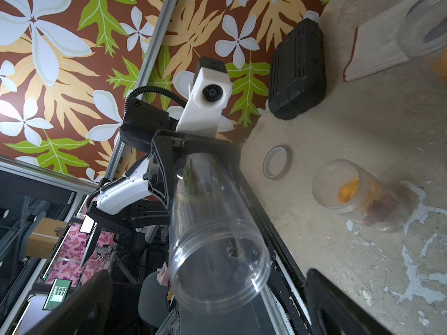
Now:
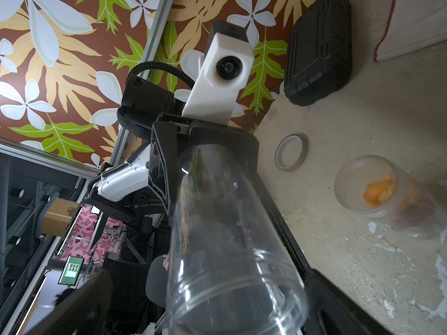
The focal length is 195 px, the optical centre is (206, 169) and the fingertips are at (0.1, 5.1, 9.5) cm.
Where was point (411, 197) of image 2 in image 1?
[375, 194]
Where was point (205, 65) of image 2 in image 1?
[194, 91]
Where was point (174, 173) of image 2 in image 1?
[171, 177]
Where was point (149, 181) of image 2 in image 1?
[149, 186]
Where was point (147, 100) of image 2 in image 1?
[146, 119]
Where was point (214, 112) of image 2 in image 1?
[203, 128]
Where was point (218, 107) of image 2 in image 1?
[206, 124]
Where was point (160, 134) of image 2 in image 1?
[158, 146]
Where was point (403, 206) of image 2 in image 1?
[370, 202]
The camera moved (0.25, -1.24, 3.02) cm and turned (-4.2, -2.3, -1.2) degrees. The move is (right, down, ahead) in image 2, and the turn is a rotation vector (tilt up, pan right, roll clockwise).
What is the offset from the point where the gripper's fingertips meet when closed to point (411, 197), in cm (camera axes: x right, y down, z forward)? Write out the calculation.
Match in image 1: (375, 194)
Lens distortion: small
With the camera's turn undone = (375, 194) rotated by (4.2, 2.3, 1.2) degrees = (387, 184)
Shift in x = 387 − 411 = -24 px
Pixels from centre = 387 − 206 = 181 px
Depth = (focal length × move right − pixels from centre × move ahead) / shift = (195 × 0.25 − 181 × 3.02) / (-24) = (48.75 − 546.62) / (-24) = -497.87 / (-24) = 20.7 cm
Right of the camera ≈ 21.8 cm
Down from the camera ≈ 2.8 cm
Offset = (right, down, depth) − fingertips = (21.8, 2.8, 20.7) − (0.1, 5.1, 9.5) = (21.7, -2.3, 11.2) cm
Is that point where the fingertips would close? no
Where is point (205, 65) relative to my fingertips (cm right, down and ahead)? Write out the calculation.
Match in image 1: (194, 91)
Lens distortion: small
With the camera's turn undone = (194, 91) rotated by (4.2, 2.3, 1.2) degrees = (203, 74)
Shift in y = 74 − 65 = 9 px, too small to triangulate
Depth by eye ≈ 16.0 cm
Right of the camera ≈ 0.0 cm
Down from the camera ≈ -8.0 cm
Offset = (right, down, depth) − fingertips = (0.0, -8.0, 16.0) − (0.1, 5.1, 9.5) = (-0.1, -13.1, 6.5) cm
Is that point where the fingertips would close? no
